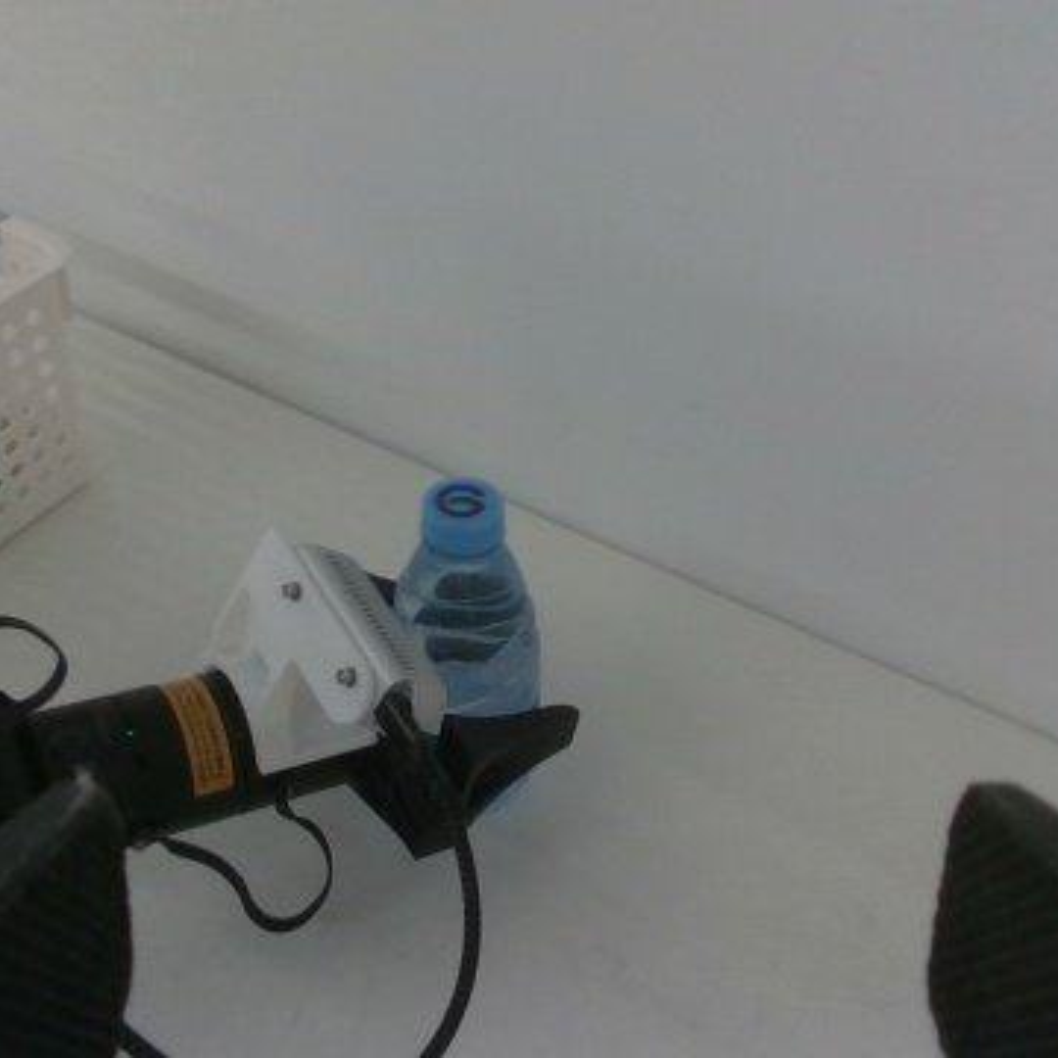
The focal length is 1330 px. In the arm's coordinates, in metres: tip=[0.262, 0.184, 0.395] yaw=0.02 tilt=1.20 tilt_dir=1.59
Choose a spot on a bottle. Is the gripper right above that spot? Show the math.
Bottle: at (465, 606)
Spot straight below the gripper: below the image
Error right in the image ≈ -0.002 m
Error up in the image ≈ 0.287 m
Image right, in the arm's axes = (cos(yaw), sin(yaw)) = (cos(0.02), sin(0.02)) = (1.000, 0.020)
Image up, in the arm's axes = (-sin(yaw), cos(yaw)) = (-0.020, 1.000)
Move = error right × image right + error up × image up = -0.002 × (1.000, 0.020) + 0.287 × (-0.020, 1.000) = (-0.008, 0.287) m
Goal = tip + move = (0.262, 0.184) + (-0.008, 0.287) = (0.254, 0.471) m
Length of the move = √((-0.008)² + 0.287²) = 0.287 m
Lined up (within 0.02 m)? 0.287 ≥ 0.02, so no
